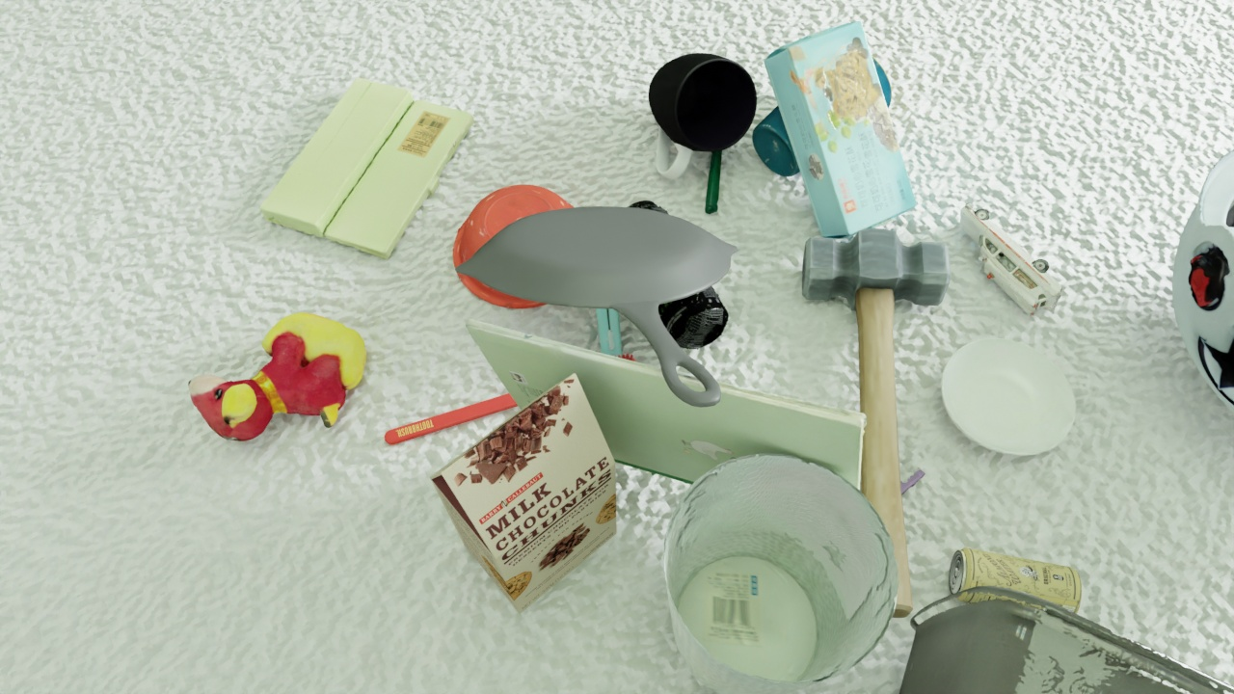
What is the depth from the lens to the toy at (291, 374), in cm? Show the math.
Edges: (216, 433), (360, 335)
Physical size across the view ≈ 14.1 cm
Size in pixels = sqrt((360 - 216)^2 + (433 - 335)^2) = 174 px
Focal length ≈ 880 px
Depth = focal length * physical size / size in pixels = 880 * 14.1 / 174 = 71.3 cm
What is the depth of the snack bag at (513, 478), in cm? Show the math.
Edges: (468, 550), (607, 445)
Physical size across the view ≈ 11.5 cm
Size in pixels = sqrt((607 - 468)^2 + (550 - 445)^2) = 174 px
Depth = focal length * physical size / size in pixels = 880 * 11.5 / 174 = 58.2 cm
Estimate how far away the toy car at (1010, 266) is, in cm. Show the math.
Edges: (960, 215), (1056, 302)
Physical size across the view ≈ 11.4 cm
Size in pixels = sqrt((1056 - 960)^2 + (302 - 215)^2) = 130 px
Depth = focal length * physical size / size in pixels = 880 * 11.4 / 130 = 77.2 cm
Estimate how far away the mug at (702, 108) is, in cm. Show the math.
Edges: (678, 57), (678, 176)
Physical size across the view ≈ 11.3 cm
Size in pixels = 176 - 57 = 119 px
Depth = focal length * physical size / size in pixels = 880 * 11.3 / 119 = 83.6 cm
